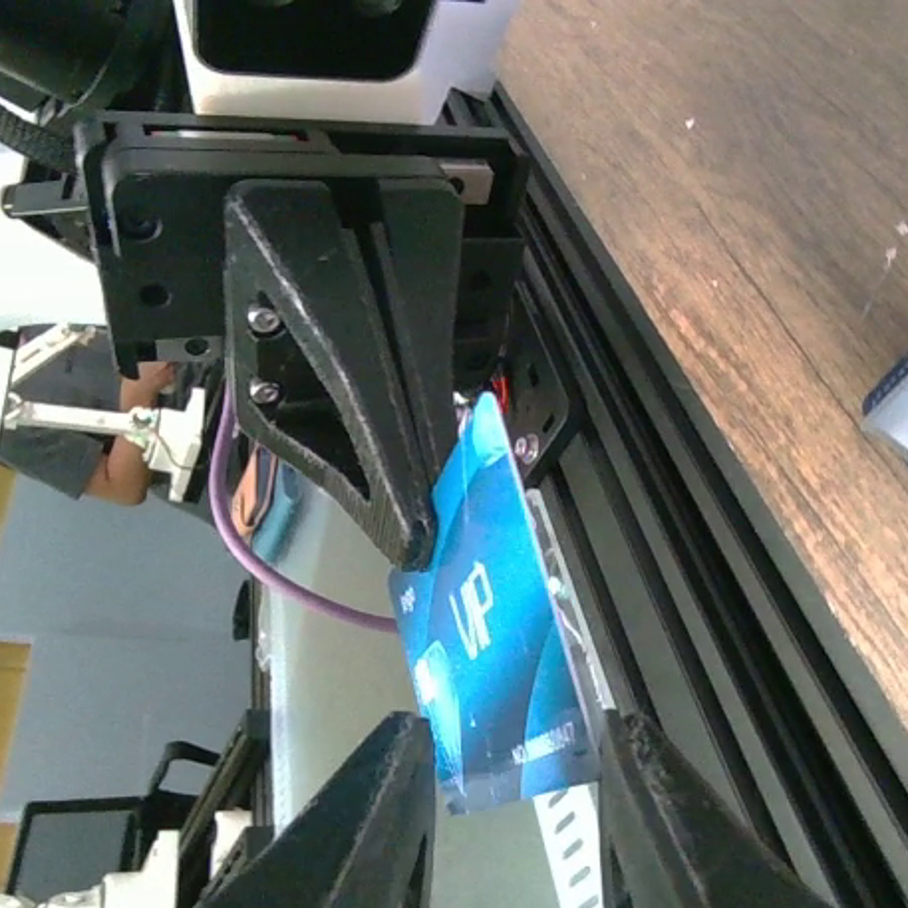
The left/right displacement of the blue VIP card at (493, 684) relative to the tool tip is 4mm to the left.
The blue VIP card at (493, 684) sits 123mm from the camera.
